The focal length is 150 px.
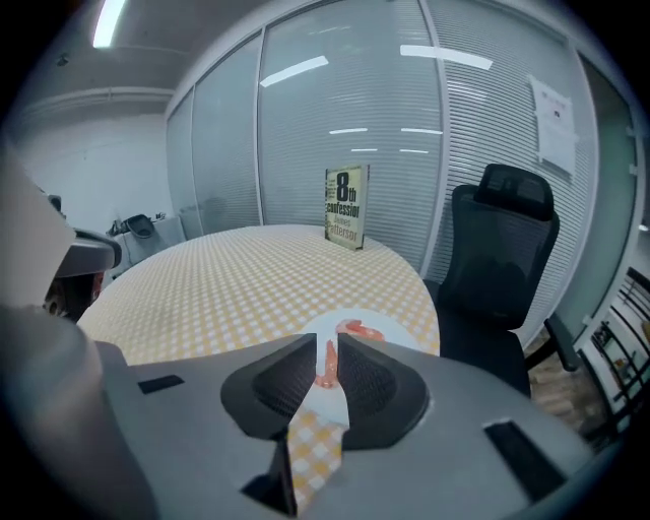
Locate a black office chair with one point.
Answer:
(503,263)

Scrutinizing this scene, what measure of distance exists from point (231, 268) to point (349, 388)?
0.394 metres

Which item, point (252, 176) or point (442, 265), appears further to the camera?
point (252, 176)

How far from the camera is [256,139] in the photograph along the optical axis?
82.6 cm

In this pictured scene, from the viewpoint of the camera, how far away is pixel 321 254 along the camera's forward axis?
17.70 inches

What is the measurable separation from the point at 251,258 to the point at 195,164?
170.8cm

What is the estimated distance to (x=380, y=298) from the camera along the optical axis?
0.266 meters

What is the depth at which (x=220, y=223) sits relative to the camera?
130.5cm

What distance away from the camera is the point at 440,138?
48.4 cm

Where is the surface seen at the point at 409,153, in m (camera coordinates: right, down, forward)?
(0.384, -0.486, 0.572)

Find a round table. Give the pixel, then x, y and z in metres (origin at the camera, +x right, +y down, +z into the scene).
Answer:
(254, 273), at (-0.170, 0.033, 0.347)

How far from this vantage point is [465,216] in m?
0.492

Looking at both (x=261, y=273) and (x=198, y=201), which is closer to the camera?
(x=261, y=273)

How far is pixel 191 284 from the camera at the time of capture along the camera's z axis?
294mm

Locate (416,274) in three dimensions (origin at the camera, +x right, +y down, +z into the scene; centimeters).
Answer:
(22.1, 3.6, 34.1)

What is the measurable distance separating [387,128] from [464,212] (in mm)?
510

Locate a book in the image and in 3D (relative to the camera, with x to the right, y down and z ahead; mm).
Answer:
(346, 208), at (64, -156, 453)

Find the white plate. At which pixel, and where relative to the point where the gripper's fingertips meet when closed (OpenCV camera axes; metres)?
(401, 333), offset (0.109, 0.046, 0.077)

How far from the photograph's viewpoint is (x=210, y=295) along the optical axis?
26.8 centimetres

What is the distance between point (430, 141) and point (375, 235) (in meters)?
0.530

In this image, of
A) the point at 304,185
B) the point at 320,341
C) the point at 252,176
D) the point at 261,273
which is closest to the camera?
the point at 320,341
